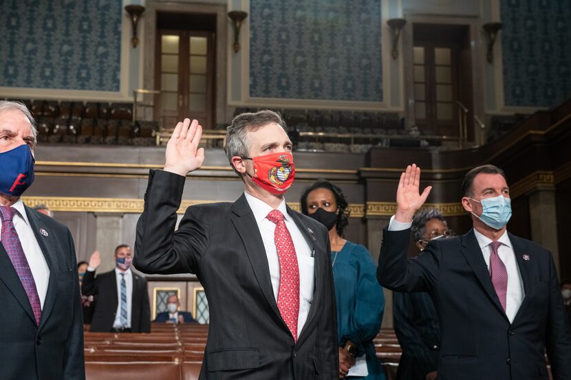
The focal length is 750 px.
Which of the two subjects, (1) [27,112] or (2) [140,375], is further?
(2) [140,375]

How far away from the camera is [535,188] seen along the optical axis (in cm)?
816

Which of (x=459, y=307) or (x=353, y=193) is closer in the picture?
(x=459, y=307)

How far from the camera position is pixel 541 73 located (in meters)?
12.3

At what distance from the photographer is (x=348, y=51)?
12227 millimetres

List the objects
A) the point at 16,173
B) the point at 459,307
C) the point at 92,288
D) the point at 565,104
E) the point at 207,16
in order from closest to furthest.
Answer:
1. the point at 16,173
2. the point at 459,307
3. the point at 92,288
4. the point at 565,104
5. the point at 207,16

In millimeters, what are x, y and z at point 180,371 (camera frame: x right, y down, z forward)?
(-411, 712, 2939)

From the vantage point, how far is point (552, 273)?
2637mm

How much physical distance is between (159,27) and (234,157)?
10.9 metres

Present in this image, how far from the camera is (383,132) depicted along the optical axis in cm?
1108

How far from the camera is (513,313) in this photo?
8.25 feet

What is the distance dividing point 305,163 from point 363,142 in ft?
6.47

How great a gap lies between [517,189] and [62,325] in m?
7.29

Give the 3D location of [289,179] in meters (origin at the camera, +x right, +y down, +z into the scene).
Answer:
(0.01, -0.03, 2.11)

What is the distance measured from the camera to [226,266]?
199 centimetres

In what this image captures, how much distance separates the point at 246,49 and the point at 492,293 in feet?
32.7

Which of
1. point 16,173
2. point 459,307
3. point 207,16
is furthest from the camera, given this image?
point 207,16

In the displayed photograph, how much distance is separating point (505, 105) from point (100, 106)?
21.0 feet

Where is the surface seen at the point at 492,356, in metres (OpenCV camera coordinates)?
(0.67, 0.54, 2.45)

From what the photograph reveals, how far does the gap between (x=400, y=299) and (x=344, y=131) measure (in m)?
7.77

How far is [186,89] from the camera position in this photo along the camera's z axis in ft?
40.8

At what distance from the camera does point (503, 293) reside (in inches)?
101

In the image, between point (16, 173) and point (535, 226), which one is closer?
point (16, 173)
